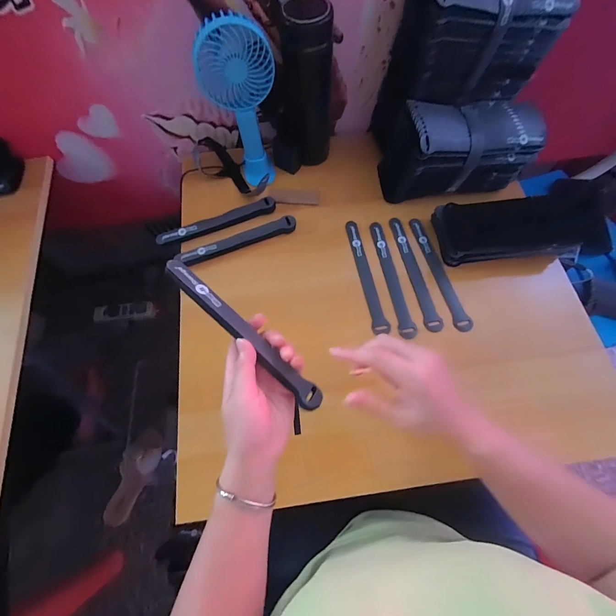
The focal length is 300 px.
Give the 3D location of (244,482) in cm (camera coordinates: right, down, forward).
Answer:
(-5.6, 15.4, 26.1)

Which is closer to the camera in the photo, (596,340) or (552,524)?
(552,524)

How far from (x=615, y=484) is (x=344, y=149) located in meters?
1.294

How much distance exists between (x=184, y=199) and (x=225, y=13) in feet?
0.888

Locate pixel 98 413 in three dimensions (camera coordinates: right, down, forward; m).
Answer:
(-0.592, 0.298, 0.836)

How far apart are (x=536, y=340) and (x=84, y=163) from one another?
36.50 inches

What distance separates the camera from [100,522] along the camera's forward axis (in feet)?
2.606

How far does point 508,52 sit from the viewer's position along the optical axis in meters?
0.445

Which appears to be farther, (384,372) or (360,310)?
(360,310)

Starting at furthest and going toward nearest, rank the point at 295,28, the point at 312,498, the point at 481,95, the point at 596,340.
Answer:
the point at 481,95 → the point at 596,340 → the point at 295,28 → the point at 312,498

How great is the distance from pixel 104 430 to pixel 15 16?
0.886 meters

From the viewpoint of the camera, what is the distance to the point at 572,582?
203mm

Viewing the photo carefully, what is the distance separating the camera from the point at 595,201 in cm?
60.5

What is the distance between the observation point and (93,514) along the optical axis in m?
0.786

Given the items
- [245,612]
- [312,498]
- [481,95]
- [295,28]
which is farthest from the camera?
[481,95]

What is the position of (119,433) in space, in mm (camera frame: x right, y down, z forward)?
(-555, 371, 871)

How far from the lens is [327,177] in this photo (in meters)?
0.554

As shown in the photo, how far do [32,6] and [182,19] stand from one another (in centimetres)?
19.2

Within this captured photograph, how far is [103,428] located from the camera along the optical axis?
842 millimetres

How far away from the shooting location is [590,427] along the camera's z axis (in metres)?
0.472

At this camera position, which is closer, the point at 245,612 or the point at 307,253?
the point at 245,612

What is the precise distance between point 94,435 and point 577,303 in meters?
1.129

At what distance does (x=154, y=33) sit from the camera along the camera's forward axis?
1.411 ft
